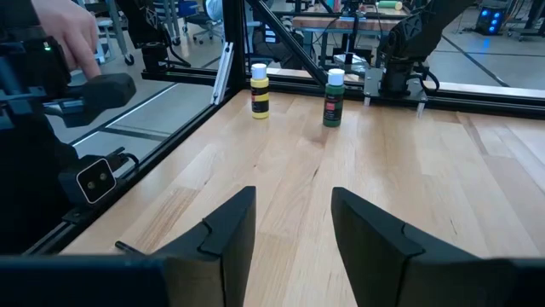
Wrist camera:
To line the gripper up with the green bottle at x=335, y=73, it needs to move 97 millimeters to the right.
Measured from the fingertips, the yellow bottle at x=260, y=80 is 421 millimeters away.
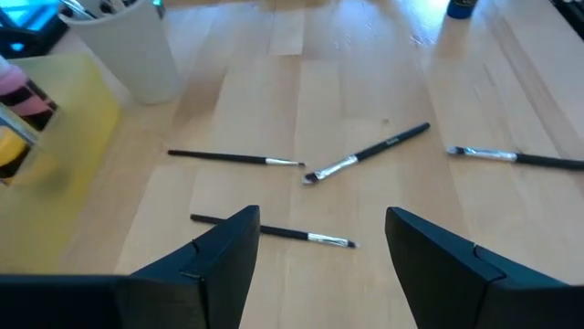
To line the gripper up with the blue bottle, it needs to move 206 millimeters to the right.
